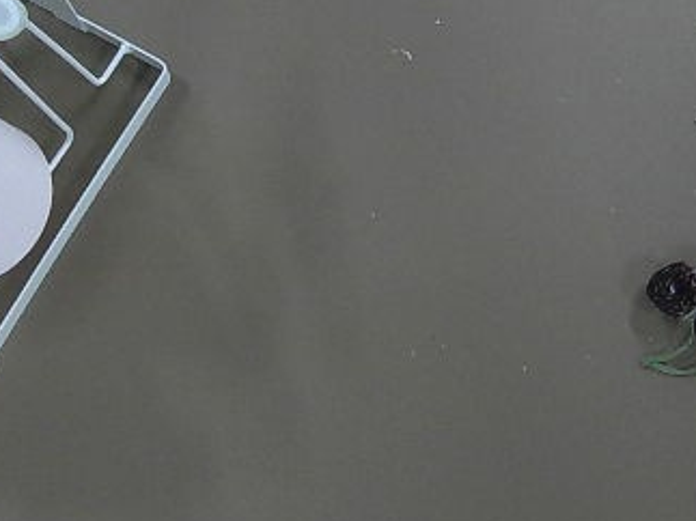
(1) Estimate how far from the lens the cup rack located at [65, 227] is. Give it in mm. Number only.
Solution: 513
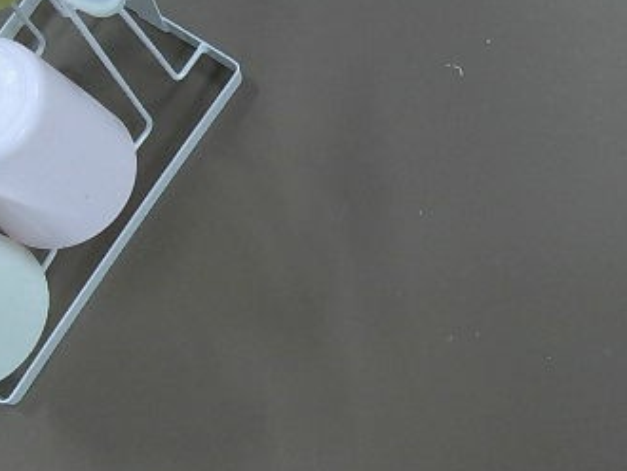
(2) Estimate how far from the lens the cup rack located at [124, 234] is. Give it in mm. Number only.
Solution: 502
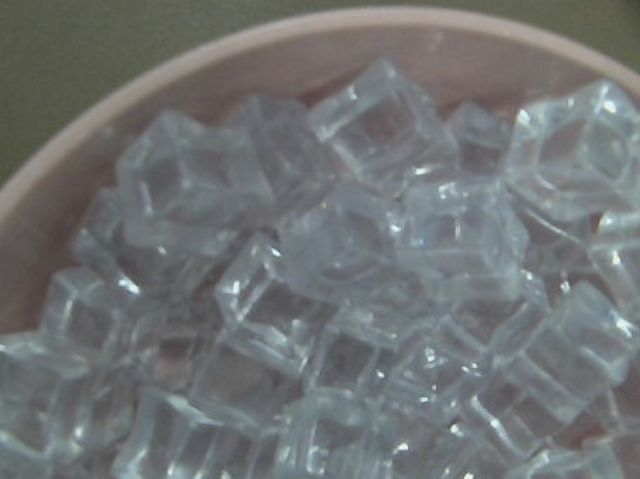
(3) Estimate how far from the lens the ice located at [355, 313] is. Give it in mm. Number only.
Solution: 165
